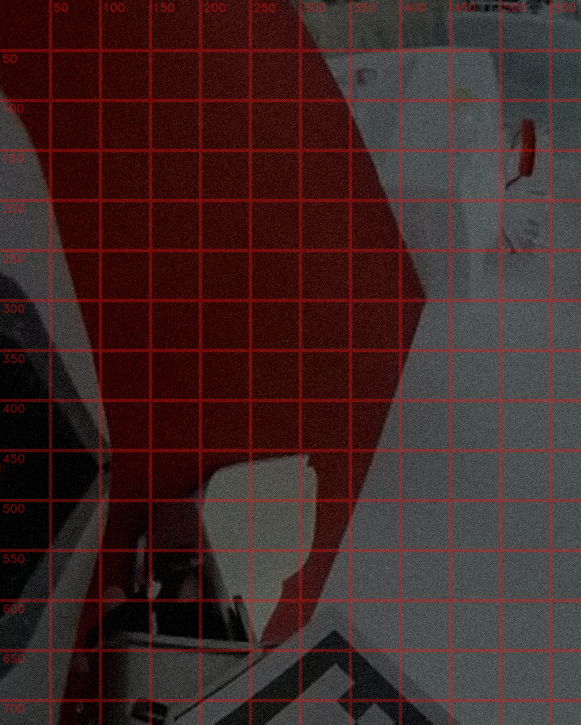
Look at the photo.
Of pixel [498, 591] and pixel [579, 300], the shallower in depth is pixel [498, 591].
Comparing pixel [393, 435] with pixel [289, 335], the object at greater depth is pixel [393, 435].
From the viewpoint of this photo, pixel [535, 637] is 39.0 cm away.
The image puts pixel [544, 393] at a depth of 51.2 cm.
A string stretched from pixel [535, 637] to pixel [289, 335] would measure 61.6 cm.
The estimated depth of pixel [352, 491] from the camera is 54.2 cm.
